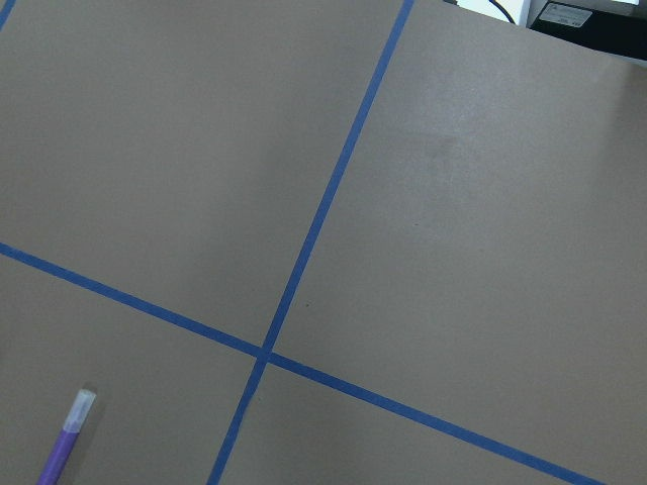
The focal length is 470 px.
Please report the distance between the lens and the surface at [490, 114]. 467 millimetres
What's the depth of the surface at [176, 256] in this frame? 454 millimetres
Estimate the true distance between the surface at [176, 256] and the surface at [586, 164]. 411 millimetres
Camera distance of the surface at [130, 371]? 438 millimetres
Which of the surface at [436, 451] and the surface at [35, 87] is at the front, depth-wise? The surface at [436, 451]
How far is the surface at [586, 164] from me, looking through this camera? 456 millimetres
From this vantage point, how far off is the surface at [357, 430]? 424 millimetres
